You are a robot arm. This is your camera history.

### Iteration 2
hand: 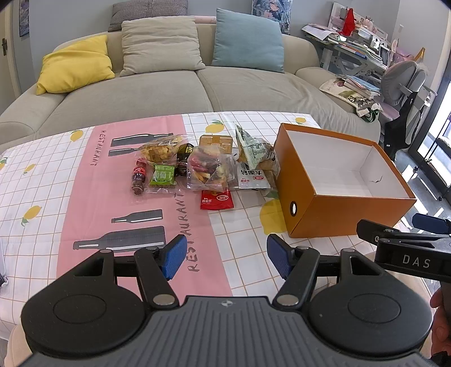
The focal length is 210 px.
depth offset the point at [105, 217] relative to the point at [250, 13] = -74.2 centimeters.
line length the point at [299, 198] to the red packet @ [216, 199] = 15.5 centimeters.

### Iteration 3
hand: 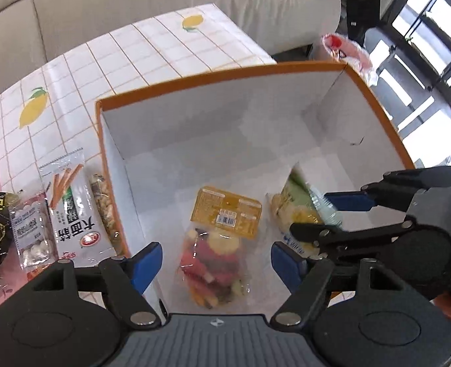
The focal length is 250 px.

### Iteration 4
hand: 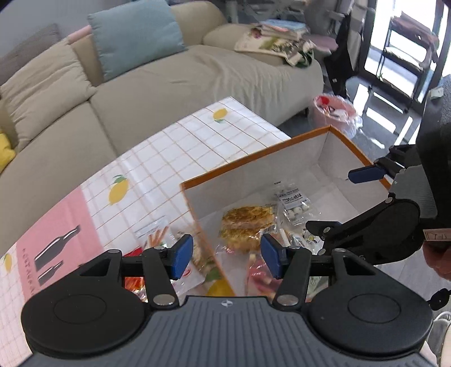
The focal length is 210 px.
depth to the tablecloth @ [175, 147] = 49.0 centimeters.

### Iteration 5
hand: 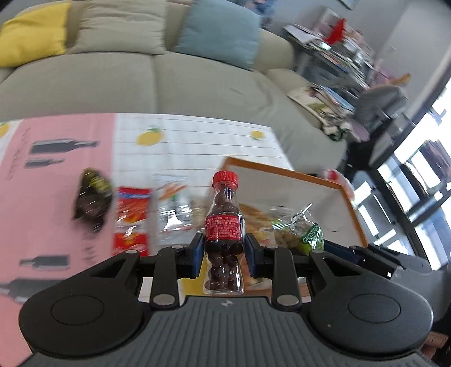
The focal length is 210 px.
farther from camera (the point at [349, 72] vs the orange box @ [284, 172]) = The point at [349, 72].
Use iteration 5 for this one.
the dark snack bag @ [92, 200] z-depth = 28.4 centimeters.
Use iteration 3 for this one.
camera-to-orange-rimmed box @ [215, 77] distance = 21.2 centimeters.
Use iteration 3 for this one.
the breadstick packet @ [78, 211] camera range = 22.0 centimeters.
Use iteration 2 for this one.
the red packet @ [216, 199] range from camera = 39.8 centimeters.
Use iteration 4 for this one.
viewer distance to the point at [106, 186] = 43.4 centimeters.
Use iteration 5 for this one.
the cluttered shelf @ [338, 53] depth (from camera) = 97.5 centimeters.
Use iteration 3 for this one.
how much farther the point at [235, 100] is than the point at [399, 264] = 15.8 centimeters.
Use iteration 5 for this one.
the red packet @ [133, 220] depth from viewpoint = 31.4 centimeters.
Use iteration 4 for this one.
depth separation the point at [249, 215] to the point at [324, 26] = 48.0 centimeters.
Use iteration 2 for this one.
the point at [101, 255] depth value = 8.2 centimeters.
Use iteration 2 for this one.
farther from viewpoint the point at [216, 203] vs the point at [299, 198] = The point at [216, 203].
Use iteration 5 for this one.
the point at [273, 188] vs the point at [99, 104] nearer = The point at [273, 188].
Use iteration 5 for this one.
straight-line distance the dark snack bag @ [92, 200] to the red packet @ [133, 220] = 7.6 centimeters.
